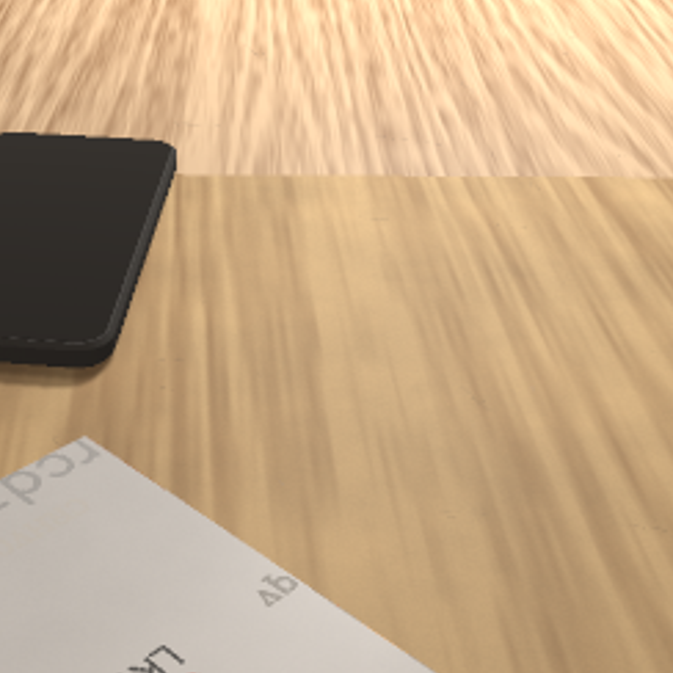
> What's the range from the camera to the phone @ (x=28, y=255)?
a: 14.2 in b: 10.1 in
a
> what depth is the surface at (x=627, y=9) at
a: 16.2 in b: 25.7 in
b
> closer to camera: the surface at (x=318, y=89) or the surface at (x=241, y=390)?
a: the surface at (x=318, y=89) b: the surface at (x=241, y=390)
b
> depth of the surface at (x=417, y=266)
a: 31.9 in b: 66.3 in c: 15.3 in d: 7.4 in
c
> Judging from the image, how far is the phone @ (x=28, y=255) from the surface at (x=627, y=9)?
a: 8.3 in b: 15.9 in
b
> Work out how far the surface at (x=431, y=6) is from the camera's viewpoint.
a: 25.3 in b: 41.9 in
a
